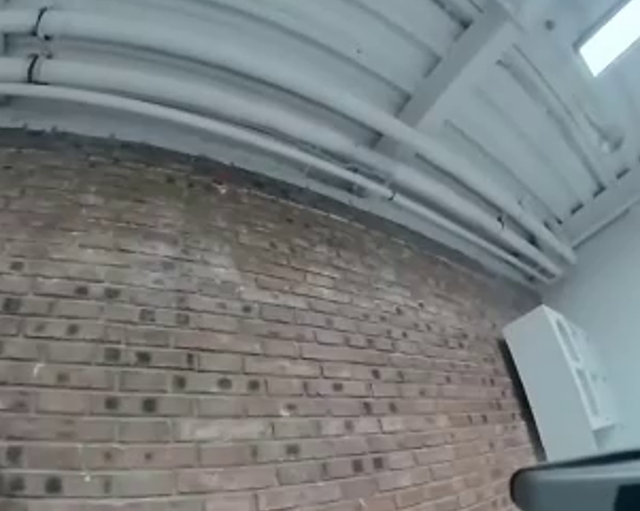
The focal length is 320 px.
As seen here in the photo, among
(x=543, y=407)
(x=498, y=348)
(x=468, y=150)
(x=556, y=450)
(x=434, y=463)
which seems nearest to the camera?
(x=434, y=463)

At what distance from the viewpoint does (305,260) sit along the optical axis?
46.23 inches

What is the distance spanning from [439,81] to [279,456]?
1.691m

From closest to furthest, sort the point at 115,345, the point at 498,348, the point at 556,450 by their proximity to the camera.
the point at 115,345, the point at 556,450, the point at 498,348

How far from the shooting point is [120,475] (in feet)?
1.512

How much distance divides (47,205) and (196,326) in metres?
0.601

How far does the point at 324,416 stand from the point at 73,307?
2.322ft

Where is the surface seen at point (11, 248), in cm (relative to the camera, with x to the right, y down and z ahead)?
(-80.1, -8.5, 67.0)

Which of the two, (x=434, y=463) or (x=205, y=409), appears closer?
(x=205, y=409)

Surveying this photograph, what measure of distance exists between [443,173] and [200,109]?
114.1 centimetres

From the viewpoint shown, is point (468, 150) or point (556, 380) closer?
point (556, 380)

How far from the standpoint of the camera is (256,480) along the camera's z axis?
1.919 ft

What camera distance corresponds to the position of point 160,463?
51.7cm

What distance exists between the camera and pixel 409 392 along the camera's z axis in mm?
1003

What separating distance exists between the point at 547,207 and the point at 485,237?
2.836ft

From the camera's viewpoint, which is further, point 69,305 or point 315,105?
point 315,105

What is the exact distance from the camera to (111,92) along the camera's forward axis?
3.255 feet

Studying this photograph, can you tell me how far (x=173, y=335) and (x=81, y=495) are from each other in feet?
1.390

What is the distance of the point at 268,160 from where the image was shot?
4.725 feet

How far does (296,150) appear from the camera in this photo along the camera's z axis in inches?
52.14

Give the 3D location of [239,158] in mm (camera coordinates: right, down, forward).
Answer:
(-331, -417, 1380)

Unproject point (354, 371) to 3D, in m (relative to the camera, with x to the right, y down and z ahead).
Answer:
(0.109, 0.351, 0.942)

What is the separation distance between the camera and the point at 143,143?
47.31 inches
